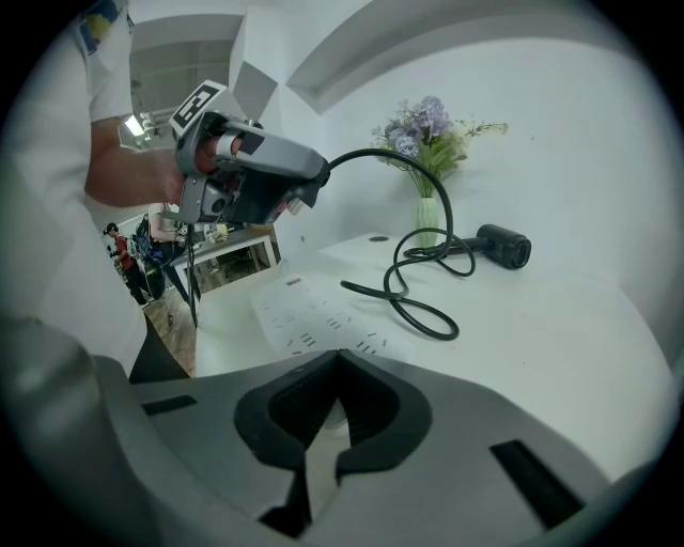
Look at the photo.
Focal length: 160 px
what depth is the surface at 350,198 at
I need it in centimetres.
~67.5 cm

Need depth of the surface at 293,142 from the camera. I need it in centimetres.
~11.1 cm

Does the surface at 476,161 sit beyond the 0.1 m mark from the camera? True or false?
True

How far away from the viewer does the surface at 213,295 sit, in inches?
~11.9 in

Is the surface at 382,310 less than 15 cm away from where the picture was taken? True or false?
False

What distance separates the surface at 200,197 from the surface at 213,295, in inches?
~10.4 in

